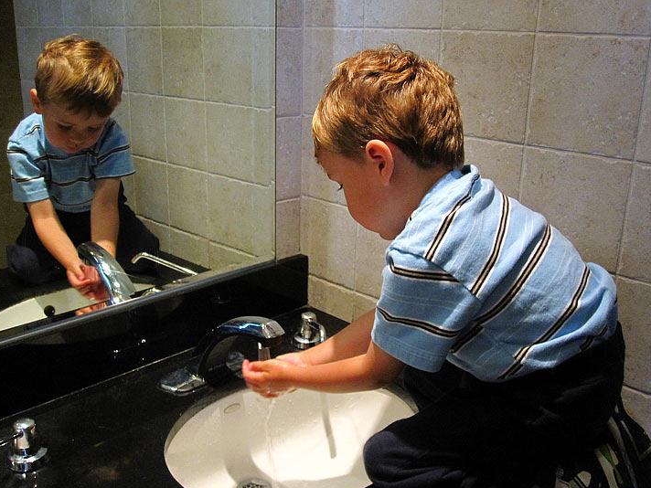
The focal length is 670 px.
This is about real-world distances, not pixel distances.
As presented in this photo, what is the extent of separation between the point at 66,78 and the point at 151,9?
8.2 inches

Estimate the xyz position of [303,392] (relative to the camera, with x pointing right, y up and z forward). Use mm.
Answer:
(-39, -259, 1161)

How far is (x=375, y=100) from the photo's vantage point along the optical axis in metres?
0.77

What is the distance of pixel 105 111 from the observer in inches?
40.0

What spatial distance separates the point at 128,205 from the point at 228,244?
9.1 inches

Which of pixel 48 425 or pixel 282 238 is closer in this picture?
pixel 48 425

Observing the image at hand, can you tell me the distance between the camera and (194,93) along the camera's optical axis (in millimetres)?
1169

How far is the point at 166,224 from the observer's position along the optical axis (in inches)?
46.0

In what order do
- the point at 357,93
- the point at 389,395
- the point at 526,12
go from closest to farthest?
the point at 357,93
the point at 526,12
the point at 389,395

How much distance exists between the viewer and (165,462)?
889 mm

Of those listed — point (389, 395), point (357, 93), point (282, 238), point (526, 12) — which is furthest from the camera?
point (282, 238)

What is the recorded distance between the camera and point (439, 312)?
0.73 m

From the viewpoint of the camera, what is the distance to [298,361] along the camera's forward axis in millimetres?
955

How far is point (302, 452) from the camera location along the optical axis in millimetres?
1110

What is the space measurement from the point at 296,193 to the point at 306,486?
559 mm

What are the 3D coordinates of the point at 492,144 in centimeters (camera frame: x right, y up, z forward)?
(25, 15, 101)

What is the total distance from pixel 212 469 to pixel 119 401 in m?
0.18

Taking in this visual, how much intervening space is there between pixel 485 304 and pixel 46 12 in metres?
0.71

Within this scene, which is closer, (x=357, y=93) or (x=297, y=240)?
(x=357, y=93)

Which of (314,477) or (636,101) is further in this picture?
(314,477)

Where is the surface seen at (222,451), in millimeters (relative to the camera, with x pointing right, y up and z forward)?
(-163, -331, 1059)

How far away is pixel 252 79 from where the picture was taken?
1230 mm

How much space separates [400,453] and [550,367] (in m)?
0.20
